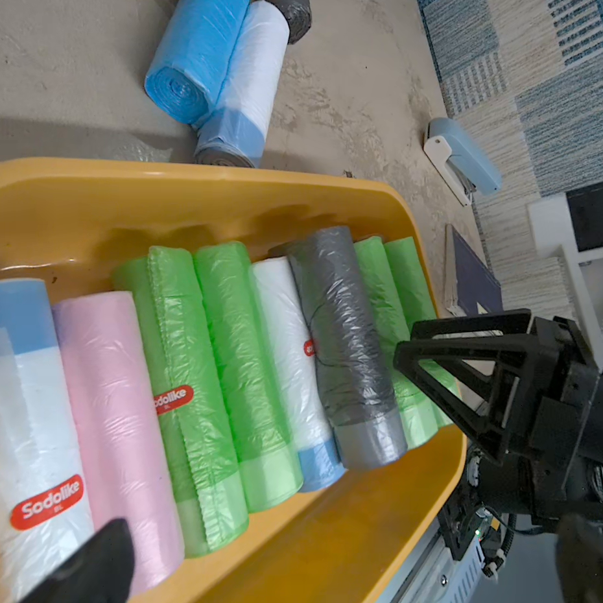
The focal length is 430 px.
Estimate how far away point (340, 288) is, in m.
0.283
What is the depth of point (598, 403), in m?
0.227
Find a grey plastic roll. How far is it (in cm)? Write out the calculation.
Pixel: (353, 375)
Edges: (315, 357), (379, 340)
Apparent span = sqrt((379 - 315)**2 + (357 - 340)**2) = 66 px
Actual span ~ 4.4 cm
Depth = focal length * actual span / apparent span = 430 * 4.4 / 66 = 28.7 cm
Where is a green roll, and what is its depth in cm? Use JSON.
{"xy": [163, 284], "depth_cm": 22.6}
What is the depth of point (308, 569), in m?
0.280
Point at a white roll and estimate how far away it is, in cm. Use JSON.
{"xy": [279, 294], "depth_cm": 28.9}
